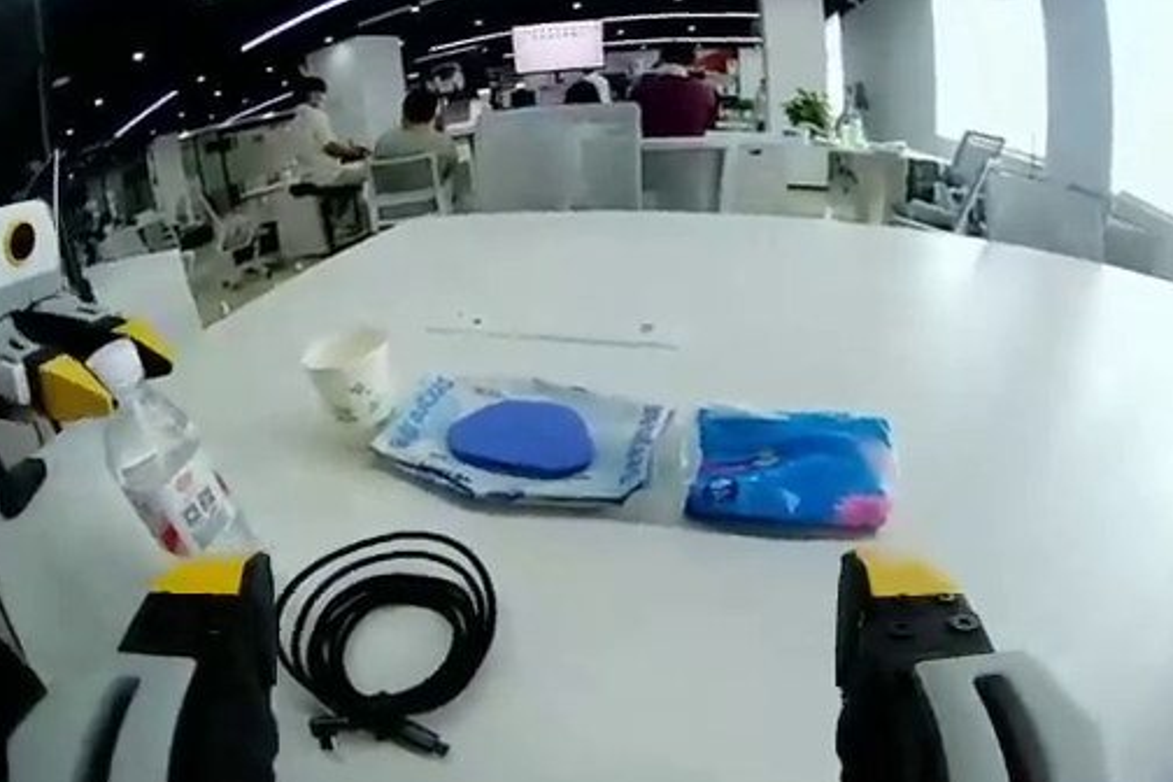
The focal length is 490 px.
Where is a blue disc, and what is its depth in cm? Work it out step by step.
Position in the image: (531, 438)
Edge pixels: (448, 439), (592, 439)
Span in the image = 592 − 448 = 144 px
Actual span ≈ 11.1 cm
Depth = focal length × actual span ÷ span in the image = 490 × 11.1 ÷ 144 = 37.8 cm
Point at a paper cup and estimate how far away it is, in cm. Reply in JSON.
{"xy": [345, 366], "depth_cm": 35.5}
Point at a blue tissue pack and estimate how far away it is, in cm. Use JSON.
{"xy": [799, 471], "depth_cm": 26.9}
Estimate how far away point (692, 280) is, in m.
0.66
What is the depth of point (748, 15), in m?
4.55
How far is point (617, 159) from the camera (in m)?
1.16
